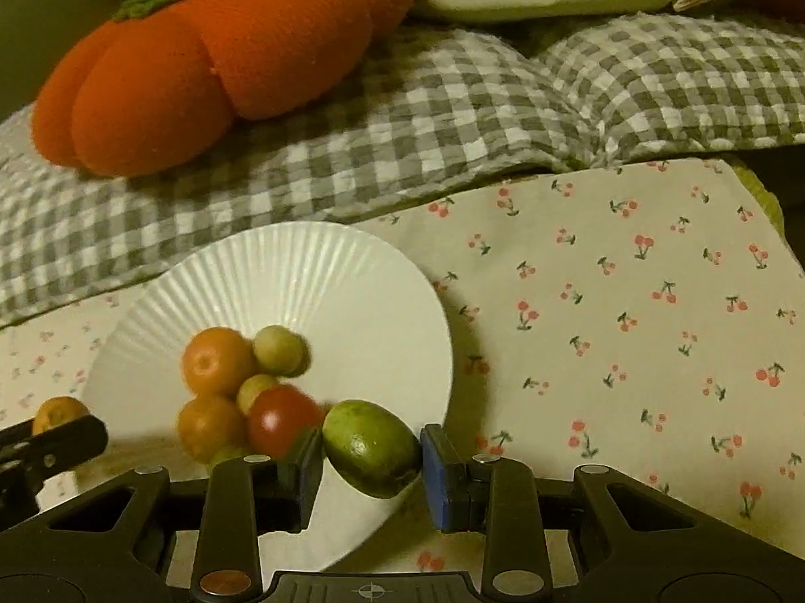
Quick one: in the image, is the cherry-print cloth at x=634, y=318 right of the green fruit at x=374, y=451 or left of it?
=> right
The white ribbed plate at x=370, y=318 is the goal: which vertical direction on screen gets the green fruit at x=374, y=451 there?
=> up
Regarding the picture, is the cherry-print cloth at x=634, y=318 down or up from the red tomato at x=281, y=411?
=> up
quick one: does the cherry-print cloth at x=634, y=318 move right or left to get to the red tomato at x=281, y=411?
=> left
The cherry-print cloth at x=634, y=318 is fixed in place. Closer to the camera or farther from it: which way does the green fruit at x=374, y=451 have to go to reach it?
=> farther
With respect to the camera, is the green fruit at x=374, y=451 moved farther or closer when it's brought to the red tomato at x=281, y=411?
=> farther
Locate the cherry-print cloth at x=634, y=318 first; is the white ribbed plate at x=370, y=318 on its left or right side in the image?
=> left
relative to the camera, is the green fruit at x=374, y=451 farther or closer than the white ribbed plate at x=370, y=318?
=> closer
